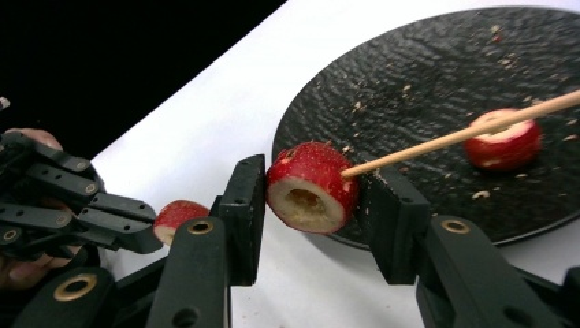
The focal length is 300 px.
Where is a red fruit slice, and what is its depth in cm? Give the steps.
Location: (311, 196)
Endpoints: (267, 187), (359, 187)
Apparent span = 359 - 267 = 92 px
Real span: about 2.9 cm
Distance from the camera = focal length * real span / apparent span = 300 * 2.9 / 92 = 9.5 cm
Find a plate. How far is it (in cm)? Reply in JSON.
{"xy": [468, 63], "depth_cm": 20.6}
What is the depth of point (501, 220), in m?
0.123
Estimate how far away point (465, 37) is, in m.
0.217
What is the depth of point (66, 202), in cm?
18.3
